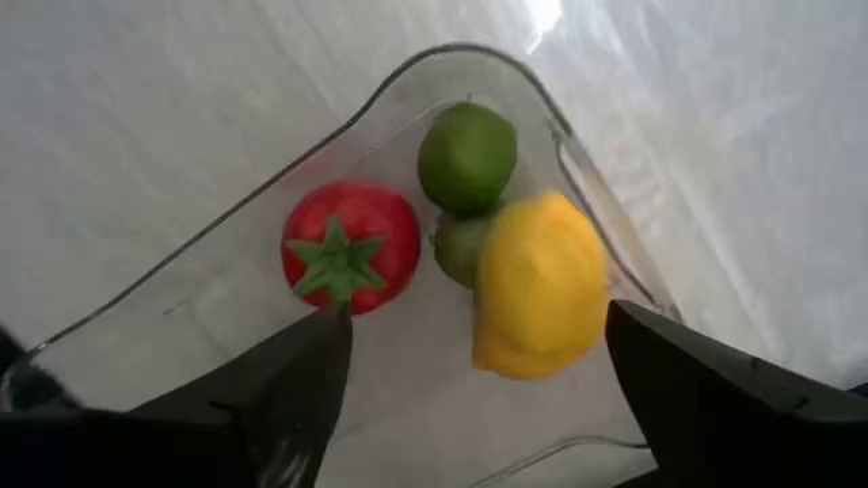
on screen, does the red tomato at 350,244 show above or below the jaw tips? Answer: above
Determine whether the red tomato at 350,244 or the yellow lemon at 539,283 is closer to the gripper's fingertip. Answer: the yellow lemon
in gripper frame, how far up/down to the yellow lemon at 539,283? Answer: down 2.1 cm
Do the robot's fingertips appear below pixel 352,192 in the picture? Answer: yes
